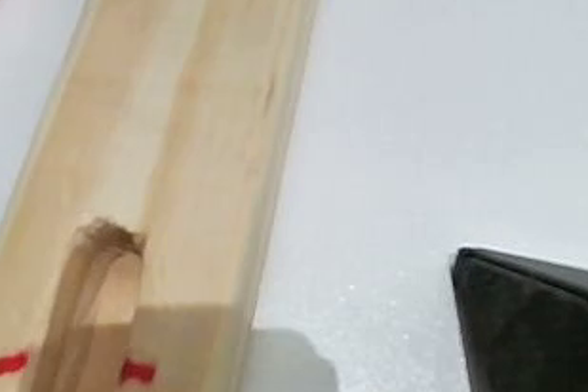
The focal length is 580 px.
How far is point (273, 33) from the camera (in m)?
0.10
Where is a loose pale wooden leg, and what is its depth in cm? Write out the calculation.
Location: (156, 120)
Edges: (15, 187), (265, 255)
Apparent size = √((265 − 15)² + (255 − 187)²) = 259 px
Actual size ≈ 4.1 cm
Distance from the camera = focal length × actual size ÷ apparent size = 580 × 4.1 ÷ 259 = 9.2 cm
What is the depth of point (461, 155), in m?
0.10
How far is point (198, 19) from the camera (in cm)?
9.9
